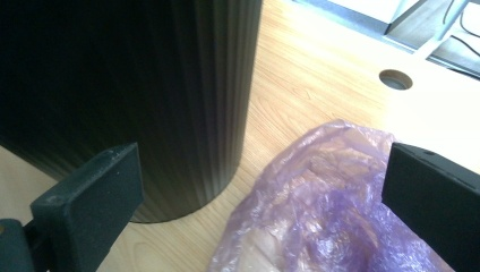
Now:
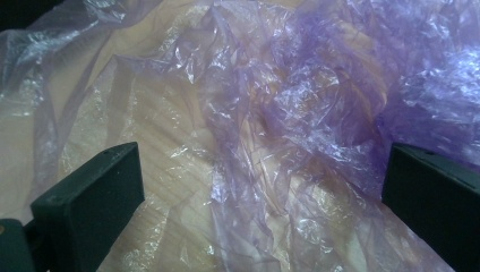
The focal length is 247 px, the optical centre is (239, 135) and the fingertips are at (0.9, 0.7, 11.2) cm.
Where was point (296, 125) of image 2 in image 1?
[325, 261]
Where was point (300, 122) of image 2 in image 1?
[328, 260]
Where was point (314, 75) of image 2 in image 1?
[337, 233]
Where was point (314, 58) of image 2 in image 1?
[338, 224]
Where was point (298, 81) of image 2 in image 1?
[329, 236]
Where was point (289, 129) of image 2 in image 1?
[322, 263]
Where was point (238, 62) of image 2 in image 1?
[298, 214]
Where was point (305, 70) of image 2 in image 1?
[332, 230]
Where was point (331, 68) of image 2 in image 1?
[346, 232]
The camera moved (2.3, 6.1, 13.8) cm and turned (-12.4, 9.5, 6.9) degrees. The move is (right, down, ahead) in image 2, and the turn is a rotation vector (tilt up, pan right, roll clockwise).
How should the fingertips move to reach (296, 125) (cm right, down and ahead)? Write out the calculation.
Same point in image 1: (325, 261)
Lens distortion: small
Corrected for the turn = (325, 261) rotated by (12.4, -9.5, -6.9) degrees = (286, 188)
Disparity in y = 188 - 125 = 63 px
Pixels from centre = 188 - 135 = 53 px
Depth = (focal length × move down - pixels from centre × move ahead) / disparity = (247 × 6.1 - 53 × 13.8) / 63 = (1506.7 - 731.4) / 63 = 775.3 / 63 = 12.3 cm
Right of the camera = (x - centre x) × depth / focal length = (296 - 239) × 12.3 / 247 = 2.8 cm
Down from the camera = (y - centre y) × depth / focal length = (125 - 135) × 12.3 / 247 = -0.5 cm
Offset = (right, down, depth) - fingertips = (2.8, -0.5, 12.3) - (0.9, 0.7, 11.2) = (1.9, -1.2, 1.1) cm
If I closed now, would that point be between the fingertips? maybe
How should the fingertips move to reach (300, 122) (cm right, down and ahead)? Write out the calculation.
Same point in image 1: (328, 260)
Lens distortion: small
Corrected for the turn = (328, 260) rotated by (12.4, -9.5, -6.9) degrees = (289, 187)
Disparity in y = 187 - 122 = 65 px
Pixels from centre = 187 - 135 = 52 px
Depth = (focal length × move down - pixels from centre × move ahead) / disparity = (247 × 6.1 - 52 × 13.8) / 65 = (1506.7 - 717.6) / 65 = 789.1 / 65 = 12.1 cm
Right of the camera = (x - centre x) × depth / focal length = (300 - 239) × 12.1 / 247 = 3.0 cm
Down from the camera = (y - centre y) × depth / focal length = (122 - 135) × 12.1 / 247 = -0.6 cm
Offset = (right, down, depth) - fingertips = (3.0, -0.6, 12.1) - (0.9, 0.7, 11.2) = (2.1, -1.3, 0.9) cm
If I closed now, would that point be between the fingertips? maybe
